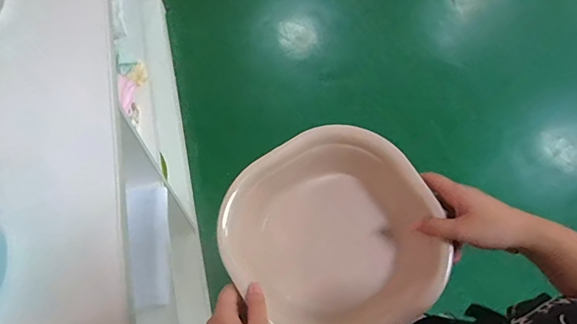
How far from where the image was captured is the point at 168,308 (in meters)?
1.049

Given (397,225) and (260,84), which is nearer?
(397,225)

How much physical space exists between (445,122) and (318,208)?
5.383 ft

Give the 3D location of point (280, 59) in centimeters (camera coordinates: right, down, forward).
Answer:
(-4.3, -54.3, 230.5)

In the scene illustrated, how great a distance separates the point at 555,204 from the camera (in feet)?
6.974

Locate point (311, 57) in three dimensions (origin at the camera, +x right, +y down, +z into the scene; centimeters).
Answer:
(11.6, -53.0, 222.3)

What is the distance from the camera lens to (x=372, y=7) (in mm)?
2336

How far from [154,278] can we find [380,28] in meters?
1.717

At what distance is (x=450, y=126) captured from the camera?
206.9 cm

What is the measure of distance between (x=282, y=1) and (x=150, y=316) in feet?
7.028

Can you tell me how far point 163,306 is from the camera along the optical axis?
3.399 ft

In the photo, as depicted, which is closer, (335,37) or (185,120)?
(185,120)

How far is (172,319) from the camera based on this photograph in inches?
41.20

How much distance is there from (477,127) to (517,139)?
0.211 metres

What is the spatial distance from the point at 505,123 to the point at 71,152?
6.124ft

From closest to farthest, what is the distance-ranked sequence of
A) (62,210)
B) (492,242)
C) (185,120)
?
(492,242), (62,210), (185,120)

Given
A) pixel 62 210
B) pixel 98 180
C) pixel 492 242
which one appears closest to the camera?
pixel 492 242

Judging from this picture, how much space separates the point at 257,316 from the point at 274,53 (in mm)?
1986

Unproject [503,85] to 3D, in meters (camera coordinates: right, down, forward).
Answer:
(1.007, -0.359, 2.069)

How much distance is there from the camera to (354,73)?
2.167 m

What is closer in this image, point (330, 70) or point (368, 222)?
point (368, 222)

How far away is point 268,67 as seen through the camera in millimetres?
2364

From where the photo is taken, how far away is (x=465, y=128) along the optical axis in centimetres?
205.6
